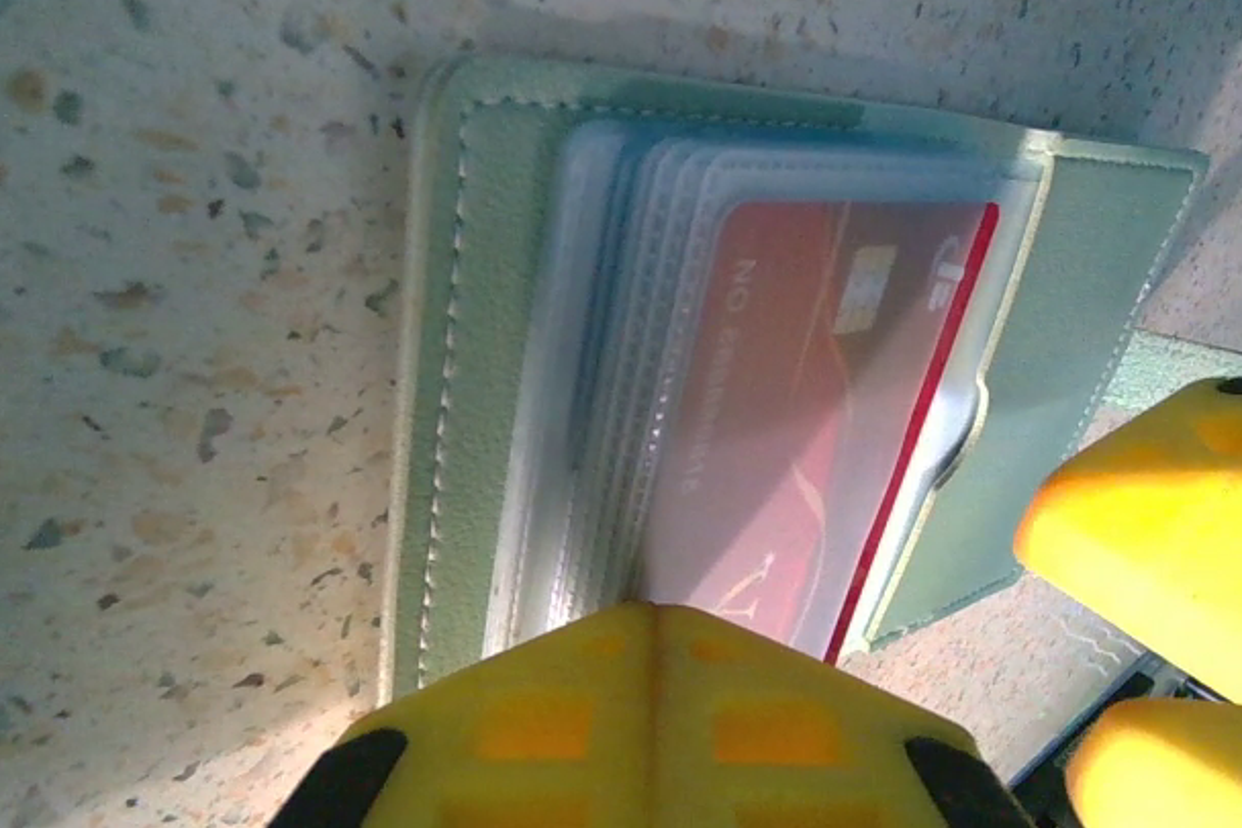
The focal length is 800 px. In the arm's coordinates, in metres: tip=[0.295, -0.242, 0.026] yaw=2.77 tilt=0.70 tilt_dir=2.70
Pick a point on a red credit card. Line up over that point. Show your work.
Red credit card: at (805, 379)
Going straight down, the gripper lands at: (571, 570)
Gap right in the picture ≈ 0.024 m
Gap up in the picture ≈ 0.027 m
Picture right, in the arm's axes = (cos(yaw), sin(yaw)) = (cos(2.77), sin(2.77)) = (-0.932, 0.363)
Picture up, in the arm's axes = (-sin(yaw), cos(yaw)) = (-0.363, -0.932)
Move = gap right × picture right + gap up × picture up = 0.024 × (-0.932, 0.363) + 0.027 × (-0.363, -0.932) = (-0.032, -0.016) m
New position = tip + move = (0.295, -0.242) + (-0.032, -0.016) = (0.263, -0.258) m
Distance to move = √((-0.032)² + (-0.016)²) = 0.036 m
Lined up to begin with (within 0.02 m)? 0.036 ≥ 0.02, so no
